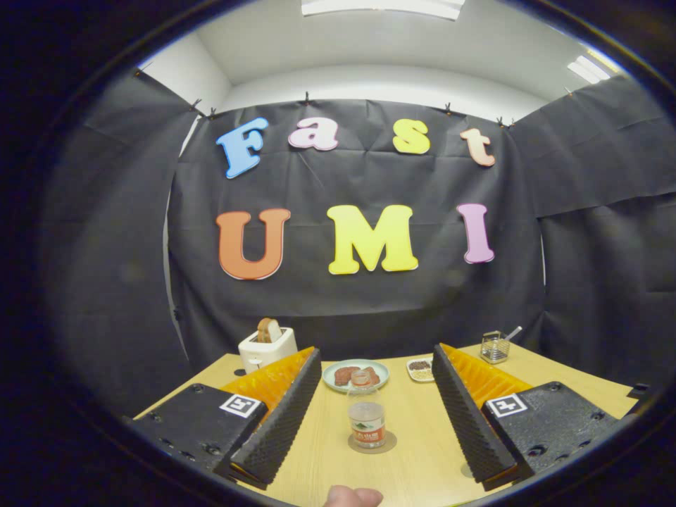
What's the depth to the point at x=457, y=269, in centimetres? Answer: approximately 83.0 centimetres
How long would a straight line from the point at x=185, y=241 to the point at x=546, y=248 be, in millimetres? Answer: approximately 1666 millimetres
